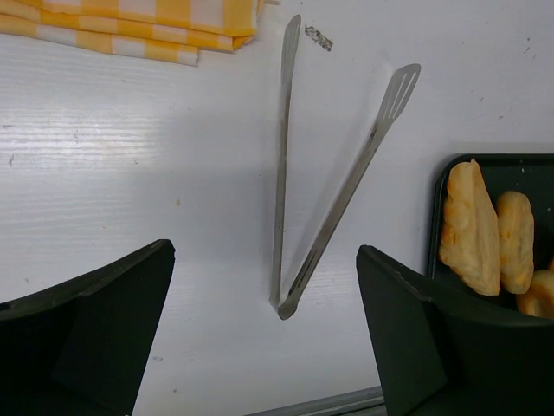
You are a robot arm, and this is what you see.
how far ahead along the gripper direction is the yellow checked placemat at column 139, row 26
a. 389 mm
b. 190 mm

b. 190 mm

Is my end effector aligned on the yellow checked placemat at column 139, row 26 inside 50 mm?
a. Yes
b. No

b. No

